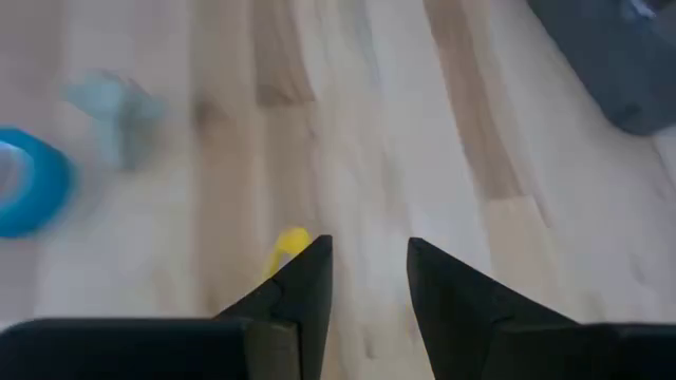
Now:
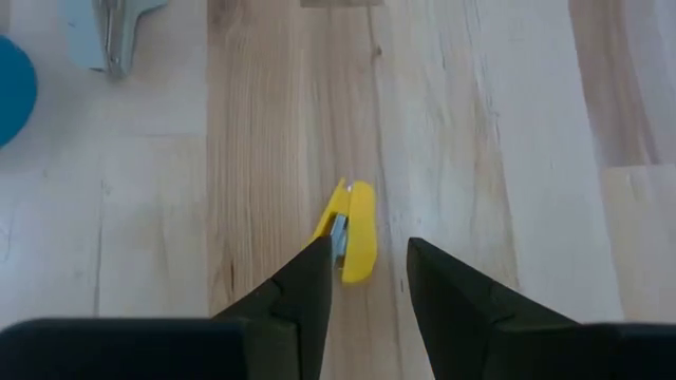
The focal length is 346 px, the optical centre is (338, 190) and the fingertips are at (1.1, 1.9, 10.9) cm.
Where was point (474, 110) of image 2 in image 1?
[385, 171]
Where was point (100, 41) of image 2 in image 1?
[116, 143]
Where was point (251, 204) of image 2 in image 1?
[226, 253]
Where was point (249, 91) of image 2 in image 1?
[222, 170]
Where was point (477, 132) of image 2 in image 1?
[388, 186]
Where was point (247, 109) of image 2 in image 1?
[221, 184]
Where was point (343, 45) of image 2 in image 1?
[288, 132]
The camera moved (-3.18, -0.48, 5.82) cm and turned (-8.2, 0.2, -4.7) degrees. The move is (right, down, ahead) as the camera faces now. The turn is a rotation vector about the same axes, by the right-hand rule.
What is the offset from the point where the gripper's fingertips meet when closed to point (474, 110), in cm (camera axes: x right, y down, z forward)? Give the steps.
Same point in image 1: (385, 171)
Lens distortion: small
With the camera's turn undone = (385, 171) rotated by (8.2, -0.2, 4.7) degrees = (388, 125)
Parallax in x = 388 - 474 = -86 px
Pixels from centre = 388 - 338 = 50 px
Depth = (focal length · move right - pixels from centre · move ahead) / parallax = (346 · (-3.18) - 50 · 5.82) / (-86) = (-1100.28 - 291) / (-86) = -1391.28 / (-86) = 16.2 cm
Right of the camera = (x - centre x) · depth / focal length = (474 - 338) · 16.2 / 346 = 6.4 cm
Down from the camera = (y - centre y) · depth / focal length = (110 - 190) · 16.2 / 346 = -3.7 cm
Offset = (right, down, depth) - fingertips = (6.4, -3.7, 16.2) - (1.1, 1.9, 10.9) = (5.3, -5.6, 5.3) cm
Between the fingers? no
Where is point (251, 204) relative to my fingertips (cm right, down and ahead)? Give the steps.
Same point in image 1: (226, 253)
Lens distortion: small
With the camera's turn undone = (226, 253) rotated by (8.2, -0.2, 4.7) degrees = (223, 194)
Parallax in x = 223 - 251 = -28 px
Pixels from centre = 223 - 338 = -115 px
Depth = (focal length · move right - pixels from centre · move ahead) / parallax = (346 · (-3.18) - (-115) · 5.82) / (-28) = (-1100.28 - (-669.3)) / (-28) = -430.98 / (-28) = 15.4 cm
Right of the camera = (x - centre x) · depth / focal length = (251 - 338) · 15.4 / 346 = -3.9 cm
Down from the camera = (y - centre y) · depth / focal length = (204 - 190) · 15.4 / 346 = 0.6 cm
Offset = (right, down, depth) - fingertips = (-3.9, 0.6, 15.4) - (1.1, 1.9, 10.9) = (-5.0, -1.3, 4.5) cm
Between the fingers? no
